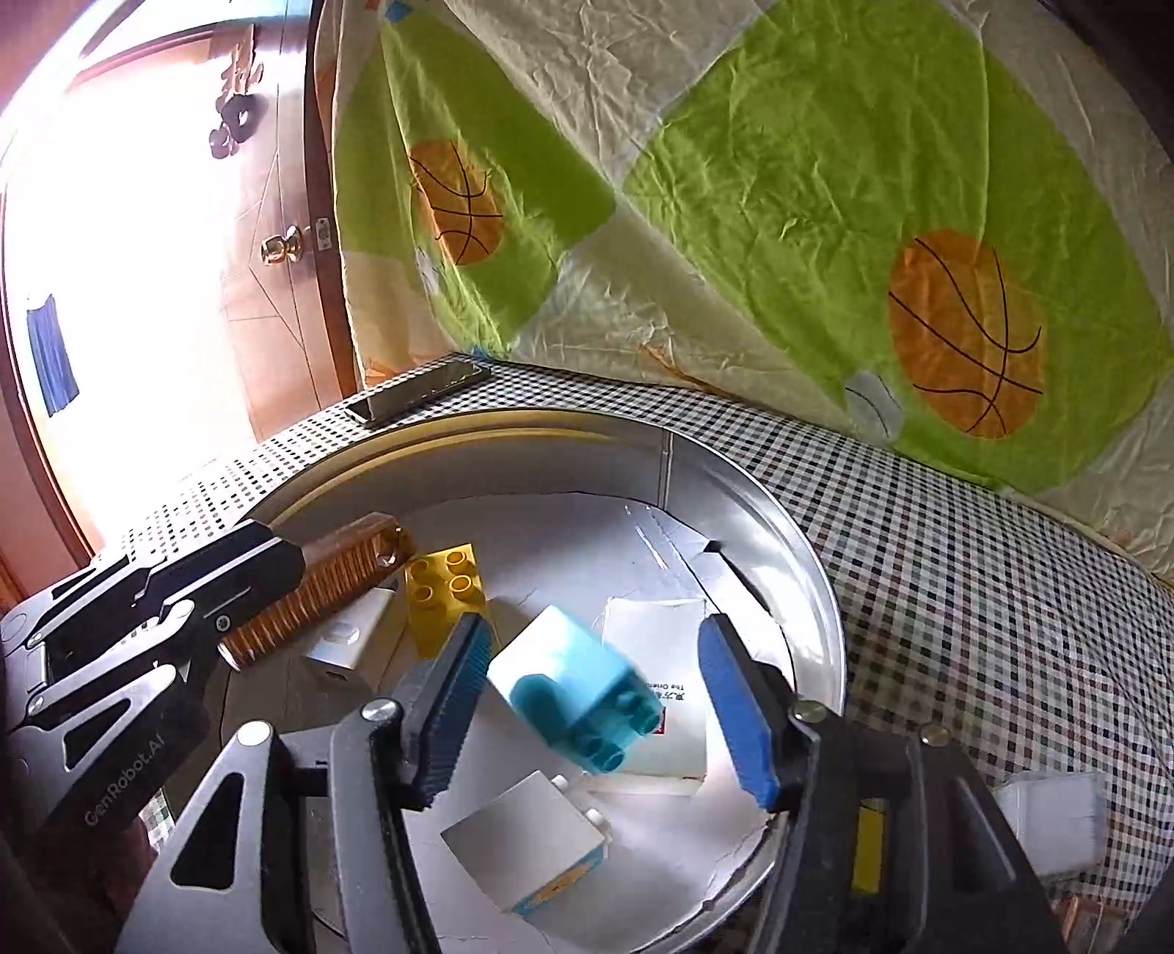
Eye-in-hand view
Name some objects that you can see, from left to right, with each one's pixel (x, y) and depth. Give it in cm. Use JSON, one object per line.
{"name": "black smartphone", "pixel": [375, 410], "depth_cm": 41.6}
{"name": "round metal tray", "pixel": [406, 470], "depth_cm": 25.6}
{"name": "yellow toy block", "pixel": [444, 585], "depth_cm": 17.3}

